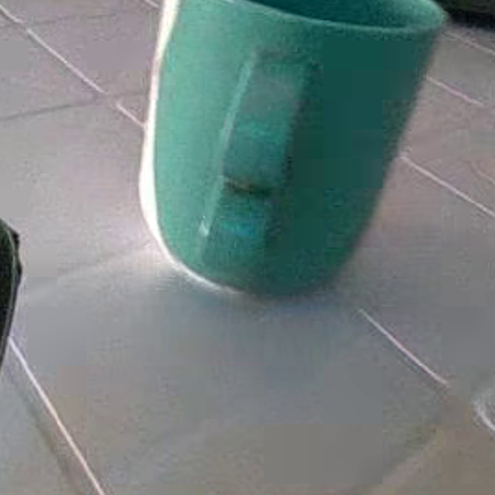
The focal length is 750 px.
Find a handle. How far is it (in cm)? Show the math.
Position in the image: (268, 98)
Opposite edges: (222, 154), (289, 169)
Span in pixels = √((289 − 222)² + (169 − 154)²) = 69 px
Actual span ≈ 1.7 cm
Distance = focal length × actual span ÷ span in pixels = 750 × 1.7 ÷ 69 = 18.5 cm
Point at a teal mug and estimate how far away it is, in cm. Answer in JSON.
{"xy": [292, 60], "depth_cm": 18.5}
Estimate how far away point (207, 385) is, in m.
0.205
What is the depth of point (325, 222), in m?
0.215
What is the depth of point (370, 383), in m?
0.217
